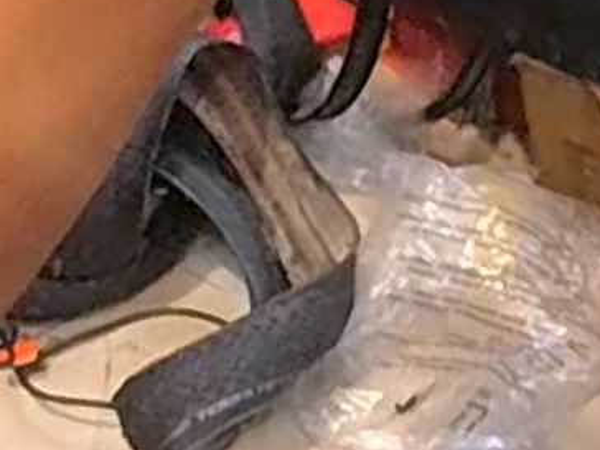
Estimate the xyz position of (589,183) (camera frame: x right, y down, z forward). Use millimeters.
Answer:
(310, -46, 1193)

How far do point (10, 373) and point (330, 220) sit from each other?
1.274 feet

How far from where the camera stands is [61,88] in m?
0.27

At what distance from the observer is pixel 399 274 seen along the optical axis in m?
1.15

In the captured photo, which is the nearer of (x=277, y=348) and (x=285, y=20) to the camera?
(x=277, y=348)

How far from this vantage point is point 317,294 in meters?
1.10

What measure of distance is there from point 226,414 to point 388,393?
0.609 ft

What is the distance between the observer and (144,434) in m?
1.03

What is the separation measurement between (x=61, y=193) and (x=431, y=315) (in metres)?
0.86

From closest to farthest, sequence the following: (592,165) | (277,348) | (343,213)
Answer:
(277,348) → (592,165) → (343,213)

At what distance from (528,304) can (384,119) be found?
410mm

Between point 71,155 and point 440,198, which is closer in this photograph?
point 71,155

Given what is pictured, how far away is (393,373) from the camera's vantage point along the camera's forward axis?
1.15 meters

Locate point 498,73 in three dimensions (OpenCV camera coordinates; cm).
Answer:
(24.9, -19.0, 141.3)

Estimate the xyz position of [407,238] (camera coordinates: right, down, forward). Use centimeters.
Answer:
(10.8, 1.3, 112.6)

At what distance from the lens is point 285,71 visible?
4.549 feet

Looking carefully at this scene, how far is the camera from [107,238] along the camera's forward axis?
1.23 meters

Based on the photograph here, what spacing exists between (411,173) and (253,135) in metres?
0.27

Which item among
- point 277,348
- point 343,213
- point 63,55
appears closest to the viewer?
point 63,55

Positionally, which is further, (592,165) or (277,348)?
(592,165)

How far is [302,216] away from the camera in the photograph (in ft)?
4.43

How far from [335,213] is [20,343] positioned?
14.74 inches

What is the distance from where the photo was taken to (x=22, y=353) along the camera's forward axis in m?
1.23
